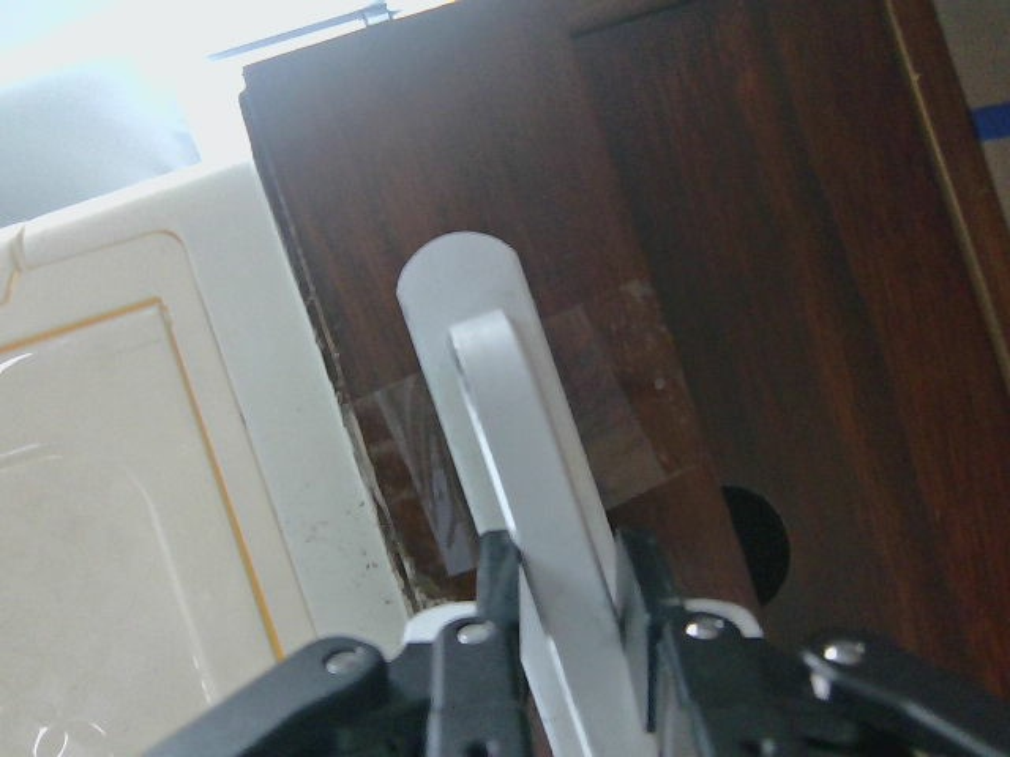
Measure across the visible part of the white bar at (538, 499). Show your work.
Physical span ≈ 2.9 cm
Edge pixels: (475, 521), (594, 481)
Apparent span = √((594 − 475)² + (521 − 481)²) = 126 px
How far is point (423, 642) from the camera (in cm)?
11.8
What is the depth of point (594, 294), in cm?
18.4
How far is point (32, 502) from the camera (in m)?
0.212
